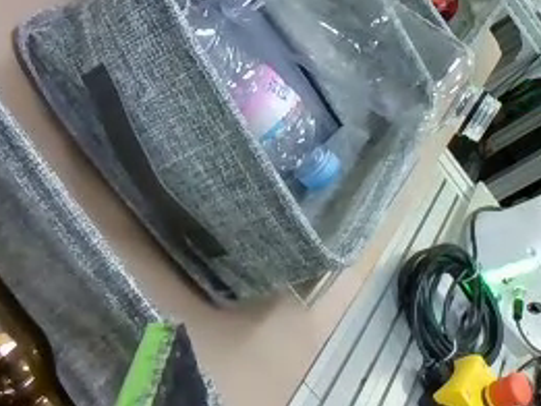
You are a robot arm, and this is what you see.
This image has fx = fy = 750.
[INFO] pixel [243, 183] depth estimate (inches): 15.9
[INFO] pixel [533, 249] vs pixel [338, 222] farther: pixel [533, 249]
[INFO] pixel [241, 9] ↔ pixel [282, 303] distance (inches): 9.9
[INFO] depth separation pixel [282, 303] to pixel [515, 150] (inches): 75.3
[INFO] pixel [442, 193] camera depth (inches): 40.1
[INFO] depth reading for pixel [241, 9] (inches): 24.1
[INFO] straight-line distance pixel [533, 249] to pixel [515, 150] (inches): 63.0
